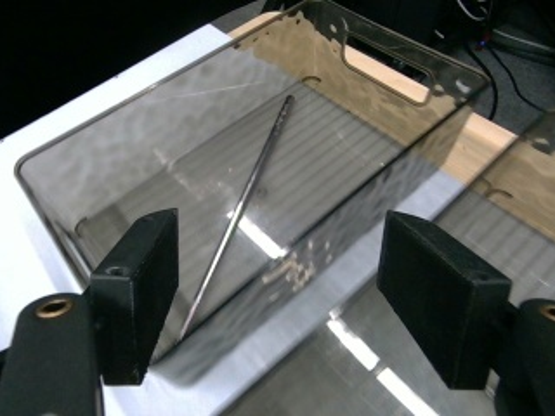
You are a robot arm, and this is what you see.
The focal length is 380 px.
Is point (124,89) more distant from the camera than 250mm? (yes/no)
yes
Tell me how far into the scene point (85,245) sits, measured from the camera. Tell me briefly.
About 266mm.
Which object, point (339,354) or point (373,169), has more distance to the camera? Tell me briefly.
Point (373,169) lies farther out.
How far away from the viewer does point (552,37) sit? Tell me briefly.
Point (552,37) sits about 1381mm away.
Which one is farther, camera-wise: point (143,28) or point (19,257)? Tell me briefly.
Farther: point (143,28)
Give an estimate of the distance between point (85,245) and point (373,169). Tell me briefly.
Around 226mm.
Checking: how far is point (124,89) from point (143,28)? Tell me briefly.
I get 179mm.
